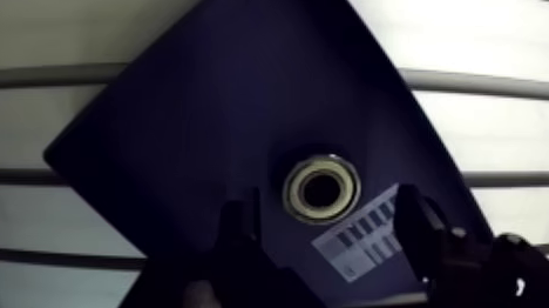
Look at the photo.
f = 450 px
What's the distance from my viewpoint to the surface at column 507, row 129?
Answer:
206 millimeters
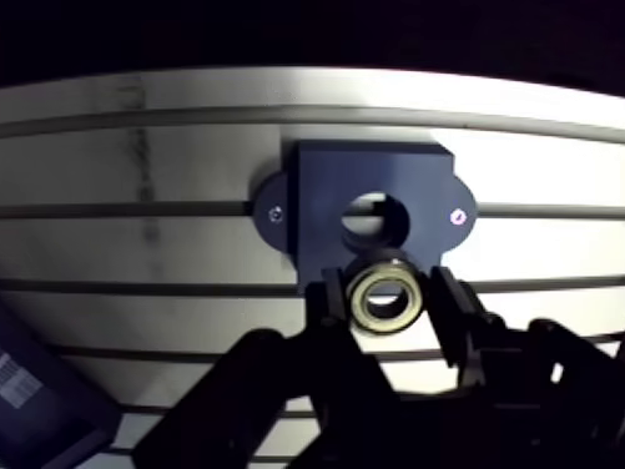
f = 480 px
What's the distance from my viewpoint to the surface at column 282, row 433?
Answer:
321 millimeters
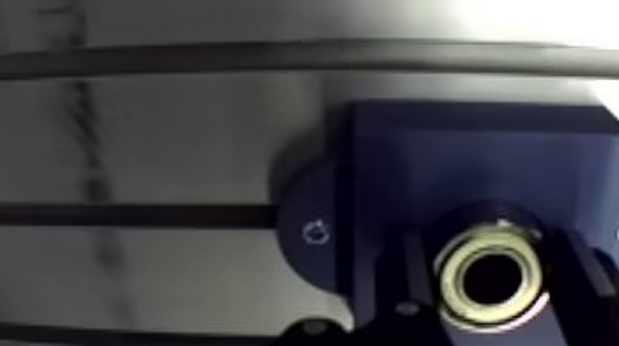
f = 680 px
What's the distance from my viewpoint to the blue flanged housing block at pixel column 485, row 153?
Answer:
171 millimeters
